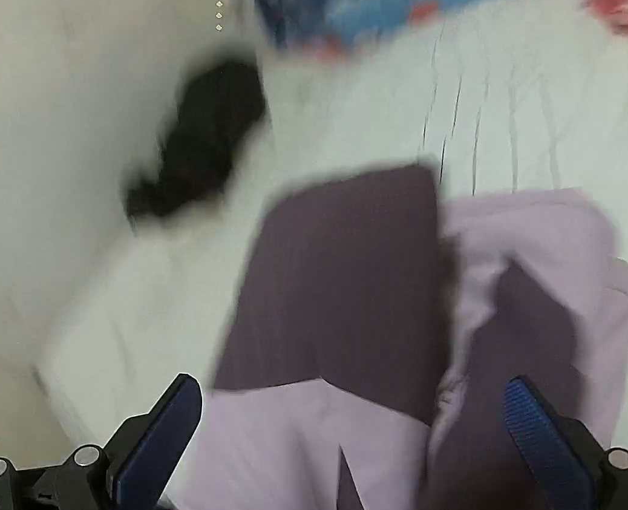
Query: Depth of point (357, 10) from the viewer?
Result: Approximately 90.6 centimeters
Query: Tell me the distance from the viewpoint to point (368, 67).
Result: Approximately 88.7 centimeters
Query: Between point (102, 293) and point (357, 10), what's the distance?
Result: Approximately 100.7 centimeters
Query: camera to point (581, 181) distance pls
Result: Approximately 32.0 centimeters
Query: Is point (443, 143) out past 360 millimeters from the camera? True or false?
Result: True
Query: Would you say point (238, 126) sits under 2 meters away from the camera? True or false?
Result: True
